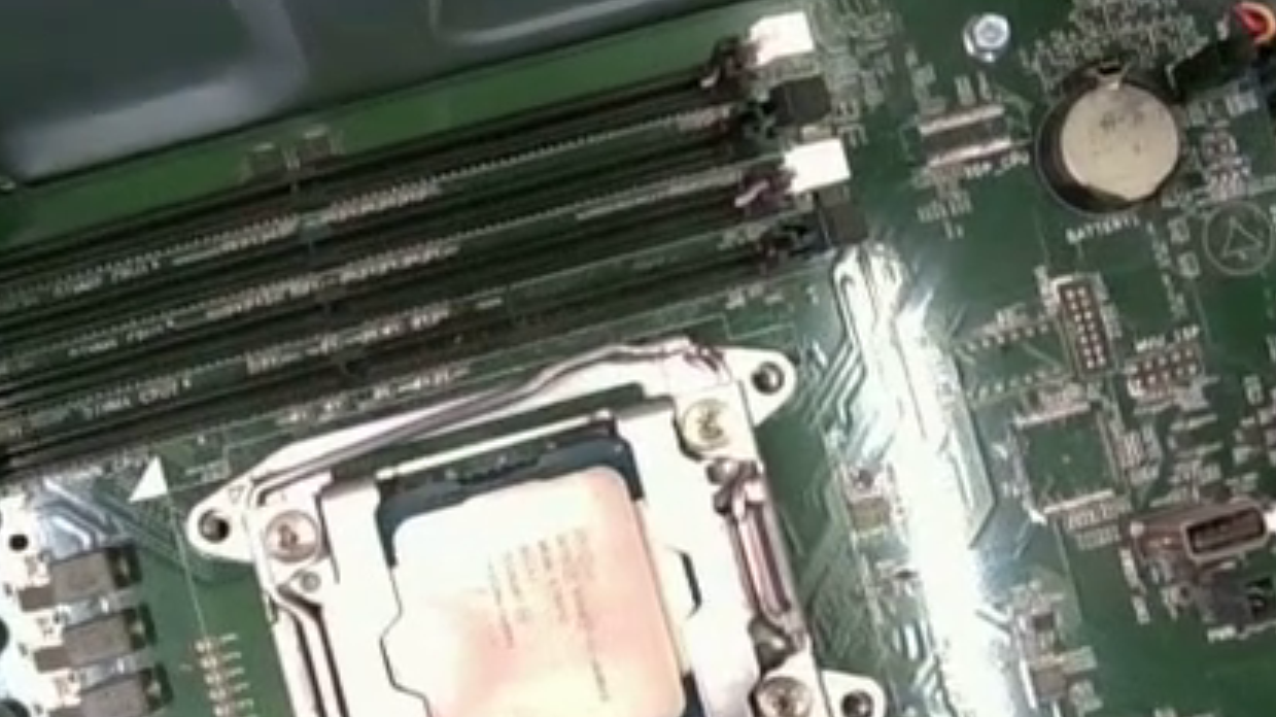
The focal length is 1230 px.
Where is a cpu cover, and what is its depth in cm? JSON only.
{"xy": [736, 551], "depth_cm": 19.7}
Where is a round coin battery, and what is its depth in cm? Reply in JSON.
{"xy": [1107, 140], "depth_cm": 20.0}
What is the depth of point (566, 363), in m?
0.199
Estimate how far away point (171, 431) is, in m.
0.201
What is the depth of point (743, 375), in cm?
20.3
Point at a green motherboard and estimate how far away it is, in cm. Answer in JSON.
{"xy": [1107, 517], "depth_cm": 20.4}
